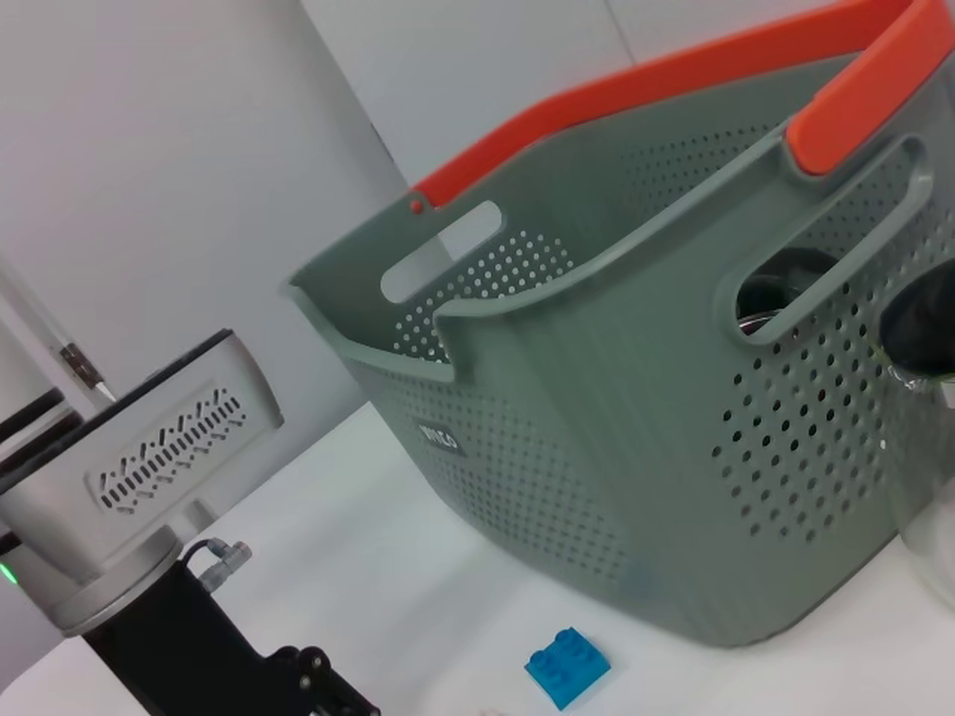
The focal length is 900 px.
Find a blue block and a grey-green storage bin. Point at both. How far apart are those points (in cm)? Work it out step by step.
Blue block: pixel (566, 666), depth: about 42.7 cm
Grey-green storage bin: pixel (596, 434), depth: about 34.8 cm
Gap across the image: about 11.5 cm
Depth gap = 42.7 - 34.8 = 7.9 cm
Distance = sqrt(gap across the image^2 + depth gap^2) = sqrt(11.5^2 + 7.9^2) = 14.0 cm
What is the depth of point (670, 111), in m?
0.56
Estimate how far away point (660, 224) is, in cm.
31.1
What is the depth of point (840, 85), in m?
0.33
